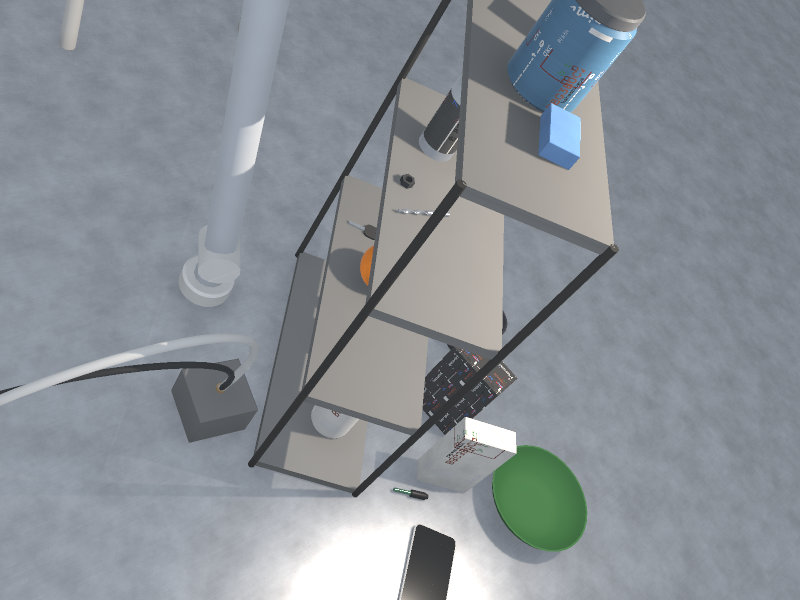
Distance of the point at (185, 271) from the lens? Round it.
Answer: 132 cm.
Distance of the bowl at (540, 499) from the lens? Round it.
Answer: 142 cm.
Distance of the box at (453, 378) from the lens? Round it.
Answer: 134 cm.
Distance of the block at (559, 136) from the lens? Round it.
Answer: 83 cm.
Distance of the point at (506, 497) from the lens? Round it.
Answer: 139 cm.
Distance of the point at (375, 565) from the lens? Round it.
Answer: 122 cm.
